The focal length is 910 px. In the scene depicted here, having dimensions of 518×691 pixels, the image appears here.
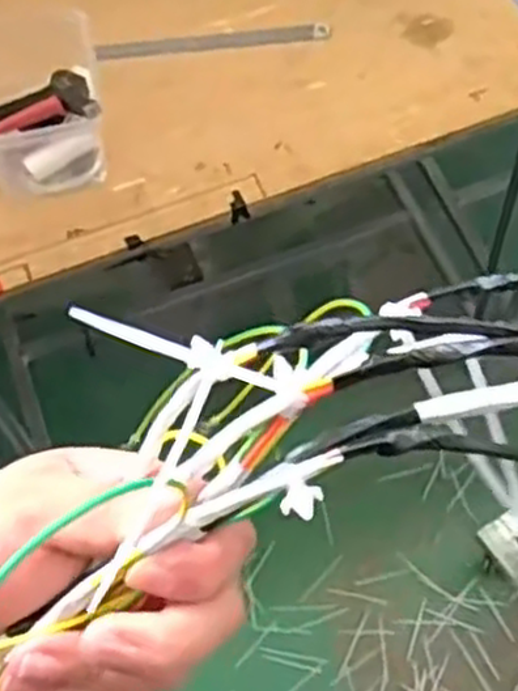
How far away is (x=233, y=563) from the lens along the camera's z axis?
301 mm

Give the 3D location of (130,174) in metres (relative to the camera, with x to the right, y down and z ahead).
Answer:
(-0.158, -0.209, 1.131)

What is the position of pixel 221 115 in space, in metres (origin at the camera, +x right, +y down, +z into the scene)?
(-0.046, -0.288, 1.156)

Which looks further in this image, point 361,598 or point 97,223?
point 361,598

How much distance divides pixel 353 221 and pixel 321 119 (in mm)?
727

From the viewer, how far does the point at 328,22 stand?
1235mm

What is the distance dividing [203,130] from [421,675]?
3.022ft

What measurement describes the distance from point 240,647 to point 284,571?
148 millimetres

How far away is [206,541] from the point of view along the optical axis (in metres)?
0.295

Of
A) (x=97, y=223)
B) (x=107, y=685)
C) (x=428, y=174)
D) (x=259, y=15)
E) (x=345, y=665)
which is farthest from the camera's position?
(x=428, y=174)

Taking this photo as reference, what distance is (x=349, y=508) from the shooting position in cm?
157.3

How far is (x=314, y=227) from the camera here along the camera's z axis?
1.927 m

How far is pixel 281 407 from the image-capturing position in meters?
0.298

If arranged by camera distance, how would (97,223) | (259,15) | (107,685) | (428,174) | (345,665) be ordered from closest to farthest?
(107,685), (97,223), (259,15), (345,665), (428,174)

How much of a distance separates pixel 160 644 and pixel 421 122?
957 mm

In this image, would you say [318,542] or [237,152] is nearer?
[237,152]

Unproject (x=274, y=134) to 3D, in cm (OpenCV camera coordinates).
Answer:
(1.9, -26.3, 114.6)

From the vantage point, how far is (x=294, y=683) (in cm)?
146.3

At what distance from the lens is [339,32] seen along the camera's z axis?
122.6cm

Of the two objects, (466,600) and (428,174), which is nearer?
(466,600)

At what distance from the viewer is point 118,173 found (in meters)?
1.130

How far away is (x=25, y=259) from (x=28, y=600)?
821 mm

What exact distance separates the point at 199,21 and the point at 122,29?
10.5cm
